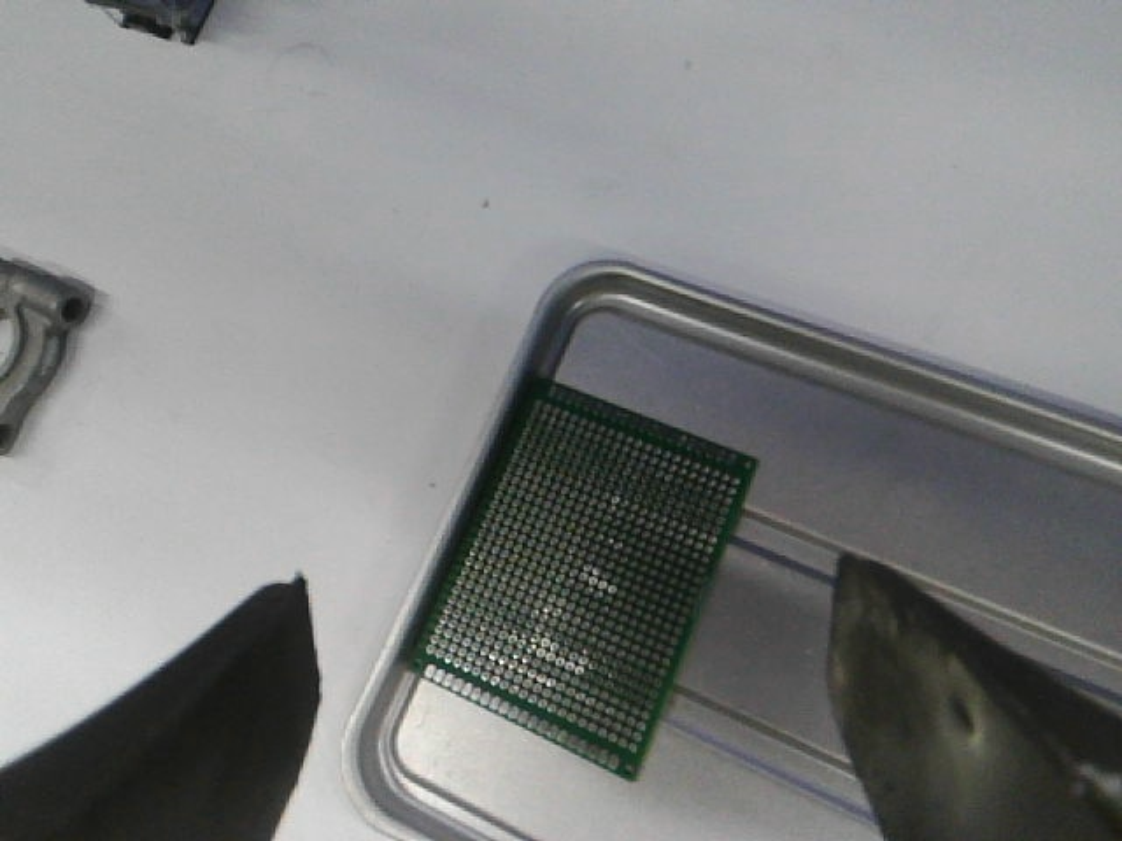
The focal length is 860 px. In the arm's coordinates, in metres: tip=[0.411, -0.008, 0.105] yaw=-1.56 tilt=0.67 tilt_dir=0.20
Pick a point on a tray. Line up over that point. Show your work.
Tray: at (737, 333)
Where the gripper would land: (627, 645)
Offset right in the image ≈ 0.031 m
Offset up in the image ≈ 0.072 m
Image right, in the arm's axes = (cos(yaw), sin(yaw)) = (cos(-1.56), sin(-1.56)) = (0.011, -1.000)
Image up, in the arm's axes = (-sin(yaw), cos(yaw)) = (1.000, 0.011)
Move = offset right · image right + offset up · image up = 0.031 · (0.011, -1.000) + 0.072 · (1.000, 0.011) = (0.072, -0.030) m
New position = tip + move = (0.411, -0.008) + (0.072, -0.030) = (0.483, -0.038) m
Length of the move = √(0.072² + (-0.030)²) = 0.078 m
Lined up before the move (within 0.02 m)? 0.078 ≥ 0.02, so no
